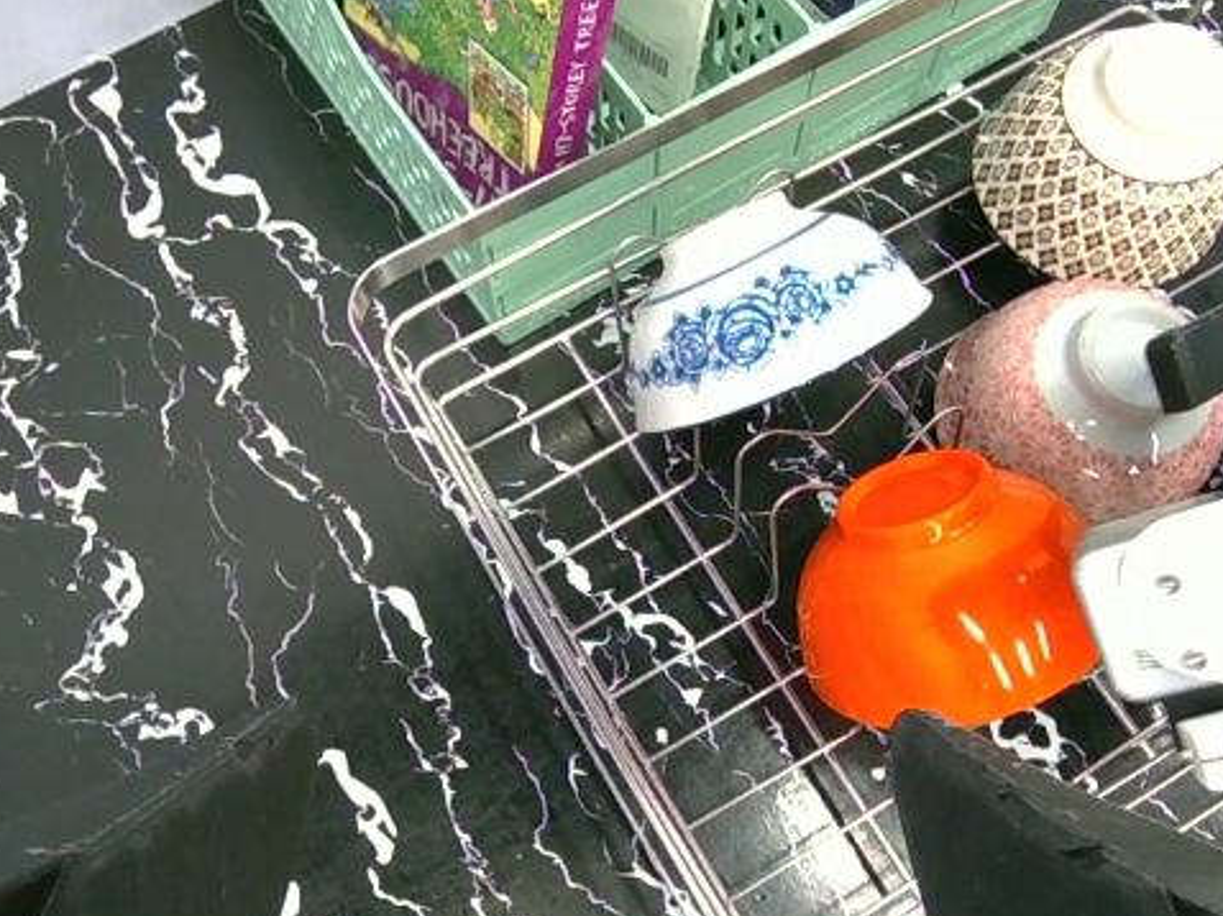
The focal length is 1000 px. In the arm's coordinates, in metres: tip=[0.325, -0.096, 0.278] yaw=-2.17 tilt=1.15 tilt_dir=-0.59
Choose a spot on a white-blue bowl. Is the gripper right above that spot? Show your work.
White-blue bowl: at (776, 292)
Going straight down, the gripper lands at: (620, 830)
Error right in the image ≈ 0.052 m
Error up in the image ≈ 0.167 m
Image right, in the arm's axes = (cos(yaw), sin(yaw)) = (cos(-2.17), sin(-2.17)) = (-0.564, -0.826)
Image up, in the arm's axes = (-sin(yaw), cos(yaw)) = (0.826, -0.564)
Move = error right × image right + error up × image up = 0.052 × (-0.564, -0.826) + 0.167 × (0.826, -0.564) = (0.109, -0.137) m
Goal = tip + move = (0.325, -0.096) + (0.109, -0.137) = (0.434, -0.233) m
Distance to move = √(0.109² + (-0.137)²) = 0.175 m
Lined up (within 0.02 m)? 0.175 ≥ 0.02, so no
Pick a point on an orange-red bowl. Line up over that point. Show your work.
Orange-red bowl: at (935, 600)
Going straight down, the gripper lands at: (620, 830)
Error right in the image ≈ 0.100 m
Error up in the image ≈ 0.065 m
Image right, in the arm's axes = (cos(yaw), sin(yaw)) = (cos(-2.17), sin(-2.17)) = (-0.564, -0.826)
Image up, in the arm's axes = (-sin(yaw), cos(yaw)) = (0.826, -0.564)
Move = error right × image right + error up × image up = 0.100 × (-0.564, -0.826) + 0.065 × (0.826, -0.564) = (-0.003, -0.119) m
Goal = tip + move = (0.325, -0.096) + (-0.003, -0.119) = (0.322, -0.215) m
Distance to move = √((-0.003)² + (-0.119)²) = 0.119 m
Lined up to begin with (within 0.02 m)? 0.119 ≥ 0.02, so no
